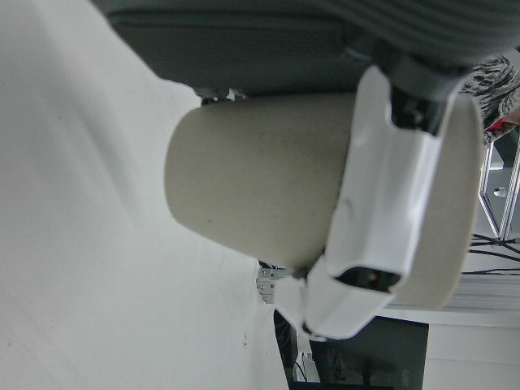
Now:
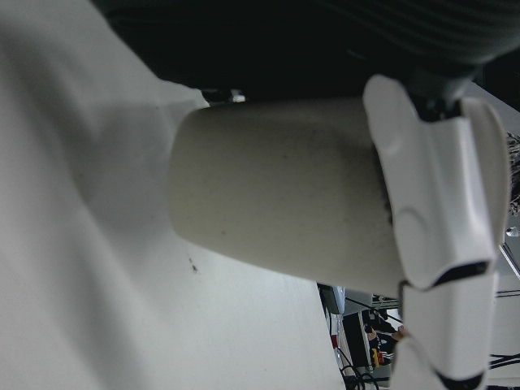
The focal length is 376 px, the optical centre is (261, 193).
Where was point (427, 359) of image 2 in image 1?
moved
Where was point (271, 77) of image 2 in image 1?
moved
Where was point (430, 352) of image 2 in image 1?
moved
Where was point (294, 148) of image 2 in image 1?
moved
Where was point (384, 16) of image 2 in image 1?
on the gripper
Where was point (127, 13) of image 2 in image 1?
on the gripper
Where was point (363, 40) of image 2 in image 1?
on the gripper
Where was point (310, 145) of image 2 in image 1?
moved
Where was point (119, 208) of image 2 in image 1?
out of view
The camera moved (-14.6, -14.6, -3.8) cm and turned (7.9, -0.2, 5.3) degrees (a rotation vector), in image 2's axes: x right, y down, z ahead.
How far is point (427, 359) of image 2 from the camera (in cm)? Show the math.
In image 1: it moved, so can't triangulate
Estimated depth ≈ 8.3 cm
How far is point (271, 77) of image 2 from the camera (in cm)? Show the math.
In image 1: it moved, so can't triangulate
Estimated depth ≈ 9.2 cm
